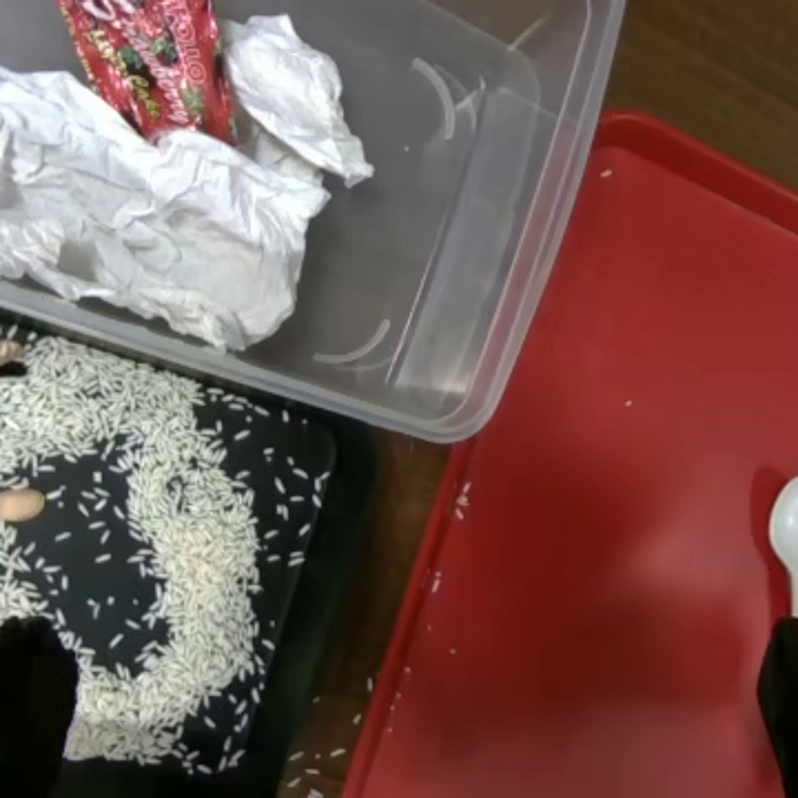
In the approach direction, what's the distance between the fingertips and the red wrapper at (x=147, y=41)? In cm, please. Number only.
23
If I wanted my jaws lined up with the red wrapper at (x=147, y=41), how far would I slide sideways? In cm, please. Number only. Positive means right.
-10
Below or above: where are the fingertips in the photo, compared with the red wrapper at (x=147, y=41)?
below
